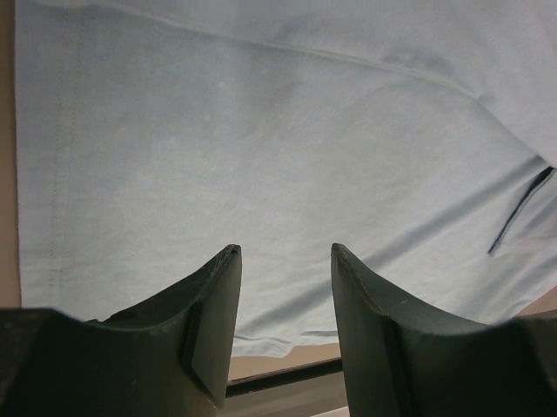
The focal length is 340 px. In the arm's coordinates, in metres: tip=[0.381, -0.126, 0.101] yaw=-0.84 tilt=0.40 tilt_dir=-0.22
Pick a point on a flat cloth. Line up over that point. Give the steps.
Flat cloth: pixel (261, 130)
Spot straight below the gripper: (241, 163)
Gap right in the image ≈ 0.014 m
Gap up in the image ≈ 0.020 m
Image right, in the arm's axes = (cos(yaw), sin(yaw)) = (cos(-0.84), sin(-0.84)) = (0.667, -0.745)
Image up, in the arm's axes = (-sin(yaw), cos(yaw)) = (0.745, 0.667)
Move = gap right * image right + gap up * image up = 0.014 * (0.667, -0.745) + 0.020 * (0.745, 0.667) = (0.024, 0.003) m
New position = tip + move = (0.381, -0.126) + (0.024, 0.003) = (0.405, -0.123) m
Distance to move = sqrt(0.024^2 + 0.003^2) = 0.024 m
Lined up before moving (within 0.02 m)? 0.024 >= 0.02, so no
